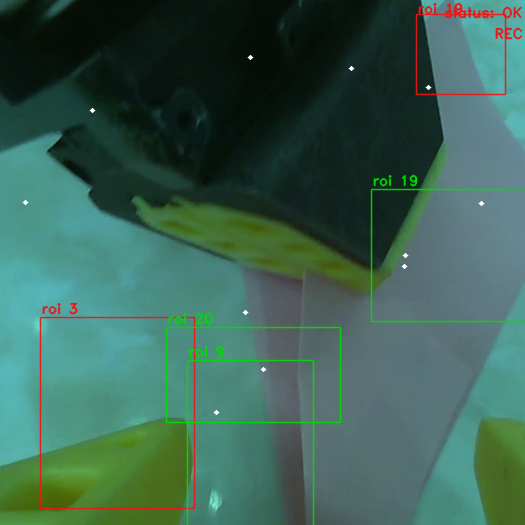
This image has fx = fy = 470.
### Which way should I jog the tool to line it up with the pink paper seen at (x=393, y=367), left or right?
right

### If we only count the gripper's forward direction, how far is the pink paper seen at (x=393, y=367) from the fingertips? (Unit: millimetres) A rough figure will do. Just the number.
51

